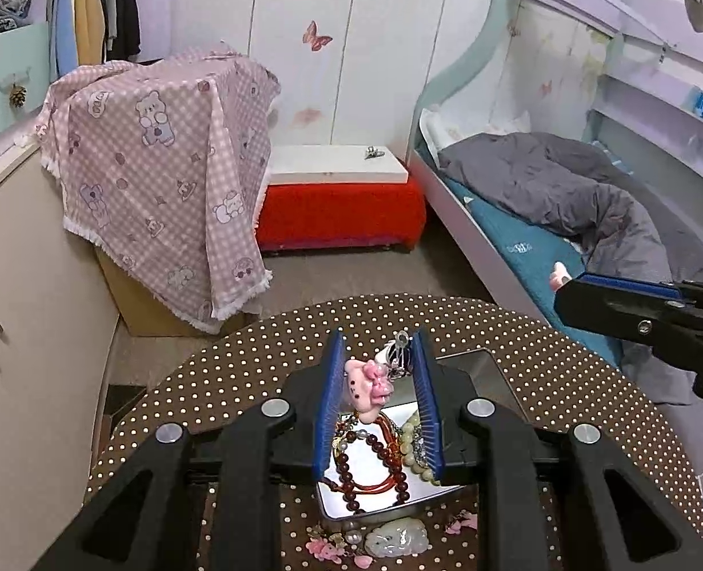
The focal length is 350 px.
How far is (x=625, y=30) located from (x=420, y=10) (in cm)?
130.5

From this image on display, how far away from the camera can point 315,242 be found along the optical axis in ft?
4.750

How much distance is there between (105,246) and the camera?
81.2 centimetres

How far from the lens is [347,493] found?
0.221 m

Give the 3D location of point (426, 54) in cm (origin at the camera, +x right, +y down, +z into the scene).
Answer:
(31.7, -101.7, 129.2)

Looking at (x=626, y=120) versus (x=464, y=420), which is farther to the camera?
(x=626, y=120)

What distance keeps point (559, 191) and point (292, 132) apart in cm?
112.5

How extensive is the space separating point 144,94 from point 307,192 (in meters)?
0.752

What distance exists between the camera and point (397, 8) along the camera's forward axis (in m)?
1.130

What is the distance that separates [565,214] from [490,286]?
36.6 centimetres

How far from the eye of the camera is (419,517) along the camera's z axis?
21.3cm

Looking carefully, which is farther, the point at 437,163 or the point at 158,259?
the point at 437,163

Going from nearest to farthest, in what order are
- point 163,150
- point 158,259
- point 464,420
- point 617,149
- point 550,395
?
point 464,420
point 550,395
point 163,150
point 158,259
point 617,149

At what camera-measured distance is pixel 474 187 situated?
1.208 m

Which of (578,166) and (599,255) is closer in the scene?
(599,255)

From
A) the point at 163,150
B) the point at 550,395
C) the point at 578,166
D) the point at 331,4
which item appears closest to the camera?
the point at 550,395

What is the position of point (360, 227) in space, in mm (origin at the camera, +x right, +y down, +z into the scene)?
(36, -238, 1448)

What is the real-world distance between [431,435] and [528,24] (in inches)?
74.92

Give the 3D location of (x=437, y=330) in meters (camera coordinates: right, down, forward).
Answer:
(0.085, 0.046, 0.346)

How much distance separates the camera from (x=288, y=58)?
1.217 meters

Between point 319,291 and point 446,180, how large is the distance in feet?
2.186

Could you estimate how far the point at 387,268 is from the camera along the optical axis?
1.519 metres

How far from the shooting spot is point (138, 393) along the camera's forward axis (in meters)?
0.942
